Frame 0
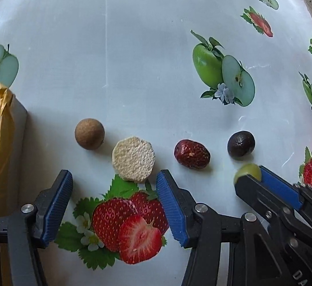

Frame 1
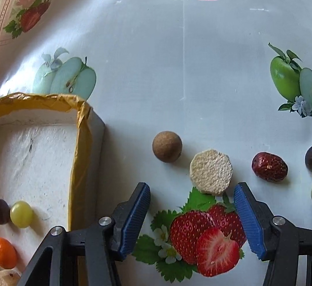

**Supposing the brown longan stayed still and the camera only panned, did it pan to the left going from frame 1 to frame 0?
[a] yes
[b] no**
b

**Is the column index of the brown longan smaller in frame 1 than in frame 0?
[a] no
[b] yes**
a

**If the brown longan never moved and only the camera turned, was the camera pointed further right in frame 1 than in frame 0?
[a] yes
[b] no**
b

